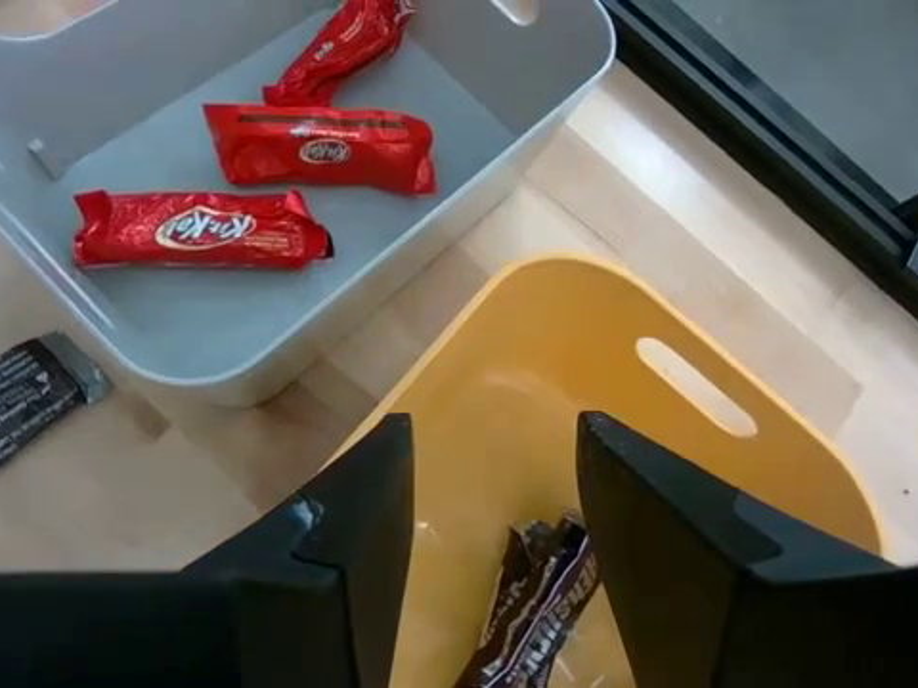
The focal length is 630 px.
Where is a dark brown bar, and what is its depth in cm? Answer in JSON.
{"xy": [536, 602], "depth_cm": 20.6}
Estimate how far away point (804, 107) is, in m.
1.543
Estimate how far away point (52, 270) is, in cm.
16.7
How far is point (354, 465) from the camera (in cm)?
8.3
